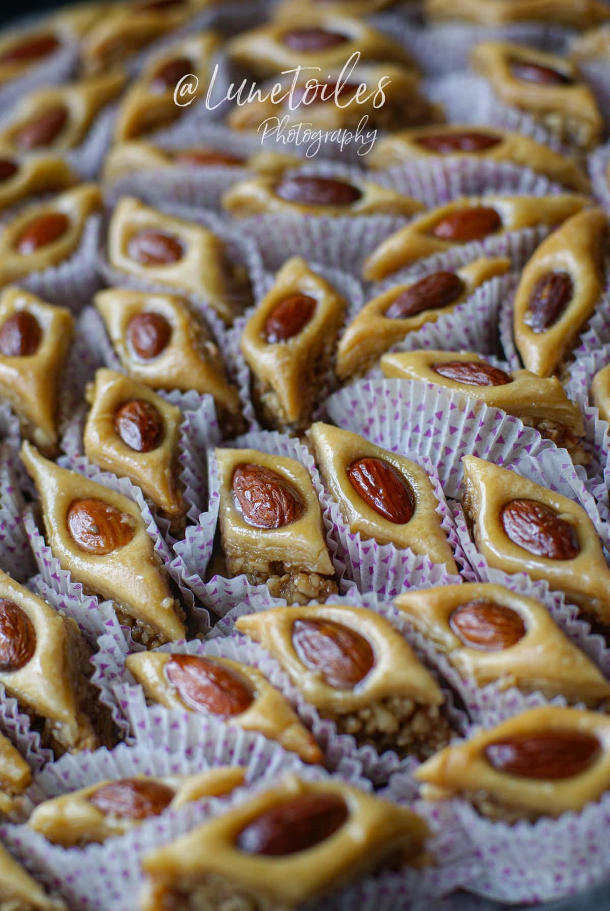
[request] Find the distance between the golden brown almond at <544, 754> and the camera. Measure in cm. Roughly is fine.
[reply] 25 centimetres
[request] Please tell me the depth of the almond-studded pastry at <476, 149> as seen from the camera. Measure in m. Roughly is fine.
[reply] 0.35 metres
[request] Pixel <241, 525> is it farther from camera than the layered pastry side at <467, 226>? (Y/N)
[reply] N
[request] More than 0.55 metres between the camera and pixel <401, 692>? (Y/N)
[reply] N
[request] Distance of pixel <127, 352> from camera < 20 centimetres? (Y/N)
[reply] N
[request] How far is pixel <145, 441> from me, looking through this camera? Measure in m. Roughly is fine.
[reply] 0.30 metres
